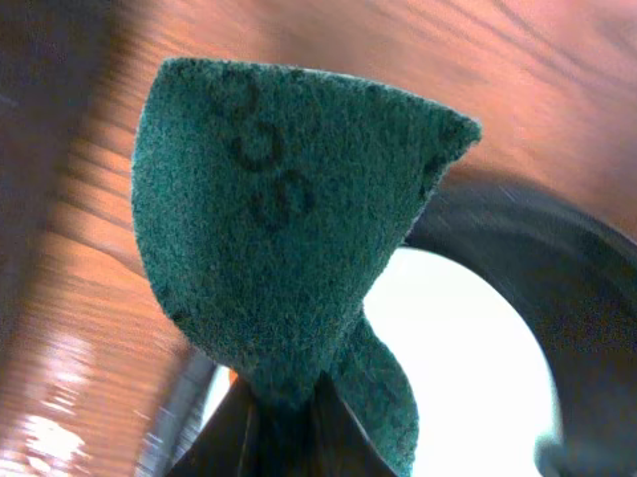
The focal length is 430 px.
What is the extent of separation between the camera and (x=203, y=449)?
59 mm

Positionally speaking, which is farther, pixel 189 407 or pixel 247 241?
pixel 189 407

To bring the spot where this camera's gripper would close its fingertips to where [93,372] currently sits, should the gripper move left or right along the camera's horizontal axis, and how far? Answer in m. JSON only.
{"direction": "left", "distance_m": 0.098}

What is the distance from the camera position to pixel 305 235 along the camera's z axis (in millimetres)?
72

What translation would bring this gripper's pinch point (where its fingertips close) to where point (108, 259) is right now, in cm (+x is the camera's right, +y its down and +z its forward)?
(-9.4, -2.4, 10.7)

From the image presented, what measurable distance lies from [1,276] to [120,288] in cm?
5.2

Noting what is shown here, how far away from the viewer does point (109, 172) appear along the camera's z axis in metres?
0.206

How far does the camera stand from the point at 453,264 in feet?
0.835

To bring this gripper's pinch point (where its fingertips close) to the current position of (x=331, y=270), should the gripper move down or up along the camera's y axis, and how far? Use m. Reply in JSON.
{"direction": "up", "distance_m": 0.028}

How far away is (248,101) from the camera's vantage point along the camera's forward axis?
0.225ft

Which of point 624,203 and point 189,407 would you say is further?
point 624,203

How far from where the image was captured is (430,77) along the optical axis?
26.5 centimetres

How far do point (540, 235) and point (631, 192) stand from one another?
0.288 feet

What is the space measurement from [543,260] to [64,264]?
269 mm

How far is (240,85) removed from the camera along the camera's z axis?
0.225 ft

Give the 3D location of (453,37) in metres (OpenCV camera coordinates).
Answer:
(0.082, -0.124, 0.272)

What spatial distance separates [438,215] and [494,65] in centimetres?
11.0

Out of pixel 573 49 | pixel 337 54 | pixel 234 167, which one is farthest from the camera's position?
pixel 573 49

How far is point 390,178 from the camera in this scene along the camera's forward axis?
0.248 ft

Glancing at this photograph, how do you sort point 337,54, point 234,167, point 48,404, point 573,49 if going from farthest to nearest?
point 573,49 → point 337,54 → point 48,404 → point 234,167

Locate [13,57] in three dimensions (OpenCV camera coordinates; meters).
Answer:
(-0.146, -0.087, 0.193)

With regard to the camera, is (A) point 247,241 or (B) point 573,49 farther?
(B) point 573,49

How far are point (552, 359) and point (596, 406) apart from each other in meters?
0.043

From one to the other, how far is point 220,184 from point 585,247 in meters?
0.277

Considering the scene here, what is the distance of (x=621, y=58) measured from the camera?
1.024ft

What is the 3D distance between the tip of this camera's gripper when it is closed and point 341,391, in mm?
14

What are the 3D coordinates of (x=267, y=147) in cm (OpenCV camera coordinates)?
(-0.8, -1.5, 6.9)
